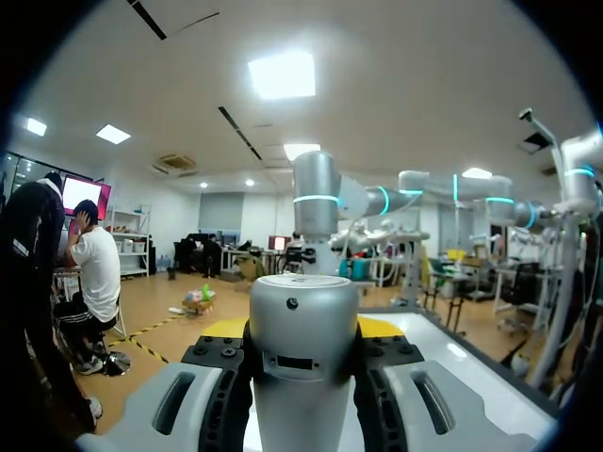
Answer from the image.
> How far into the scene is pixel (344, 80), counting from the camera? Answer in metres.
That's 1.558 metres.
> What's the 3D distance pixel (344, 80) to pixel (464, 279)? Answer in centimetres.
Estimated: 244.9 centimetres.
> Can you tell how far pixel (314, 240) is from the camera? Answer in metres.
0.420 metres or so.
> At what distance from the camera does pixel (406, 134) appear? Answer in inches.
The depth is 93.9 inches.
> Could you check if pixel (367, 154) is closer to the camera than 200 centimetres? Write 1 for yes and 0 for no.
0
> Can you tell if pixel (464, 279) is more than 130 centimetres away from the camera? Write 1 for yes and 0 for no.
1
